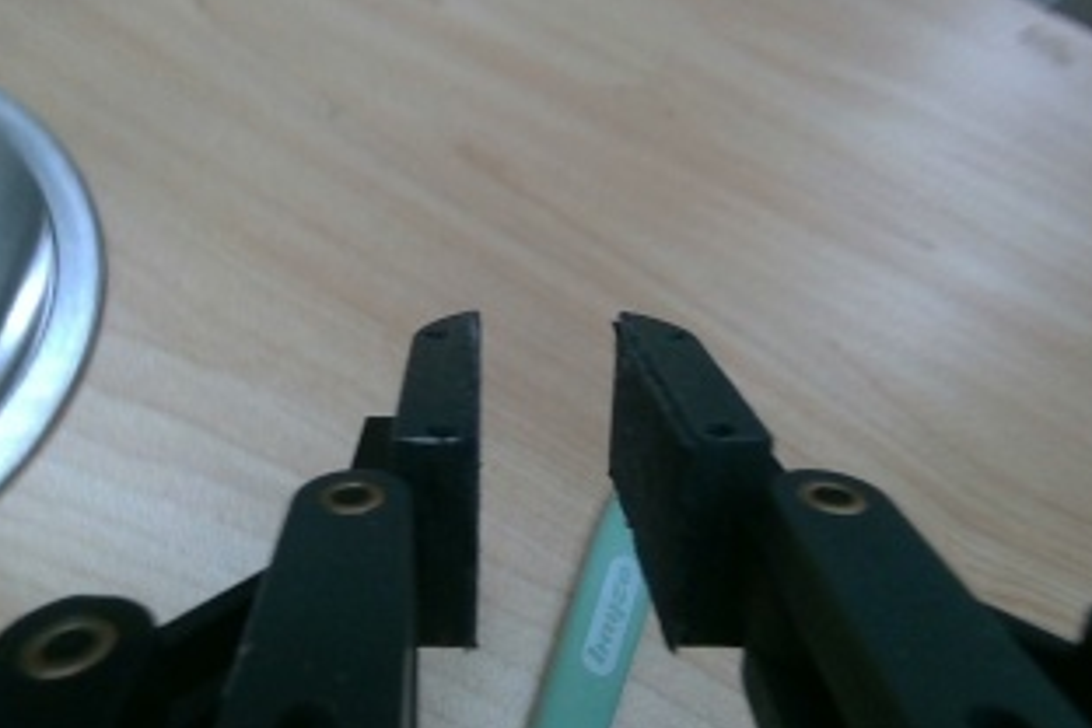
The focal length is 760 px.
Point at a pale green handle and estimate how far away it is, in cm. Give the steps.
Location: (600, 638)
Edge pixels: (564, 619), (634, 643)
Size in the image = √((634 − 564)² + (643 − 619)²) = 74 px
Actual size ≈ 1.4 cm
Depth = focal length × actual size ÷ size in the image = 760 × 1.4 ÷ 74 = 14.4 cm
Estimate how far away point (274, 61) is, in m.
0.22
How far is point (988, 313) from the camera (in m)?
0.23
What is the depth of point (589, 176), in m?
0.22
